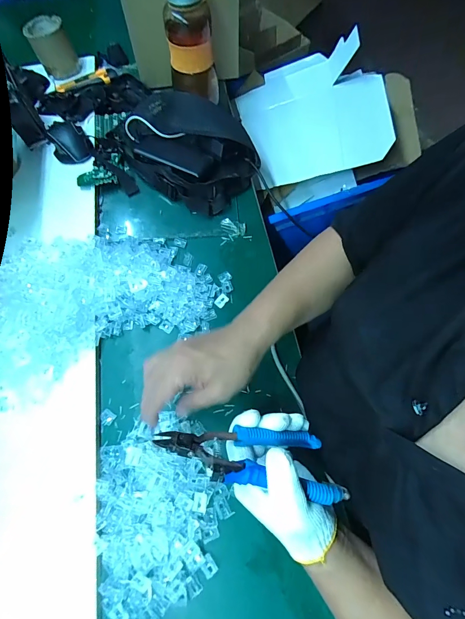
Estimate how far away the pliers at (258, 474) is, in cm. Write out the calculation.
Edge pixels: (158, 446), (337, 485)
True size across the view: about 18.6 cm
Apparent size = sqrt((337 - 158)^2 + (485 - 446)^2) = 183 px
Focal length: about 320 px
Distance from the camera = focal length * true size / apparent size = 320 * 18.6 / 183 = 32.5 cm
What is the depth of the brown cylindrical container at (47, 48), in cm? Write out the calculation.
Edge pixels: (37, 16), (65, 79)
True size across the view: about 15.4 cm
Apparent size = sqrt((65 - 37)^2 + (79 - 16)^2) = 69 px
Distance from the camera = focal length * true size / apparent size = 320 * 15.4 / 69 = 71.4 cm
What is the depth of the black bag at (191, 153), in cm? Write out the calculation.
Edge pixels: (137, 105), (242, 192)
True size across the view: about 26.6 cm
Apparent size = sqrt((242 - 137)^2 + (192 - 105)^2) = 136 px
Distance from the camera = focal length * true size / apparent size = 320 * 26.6 / 136 = 62.6 cm
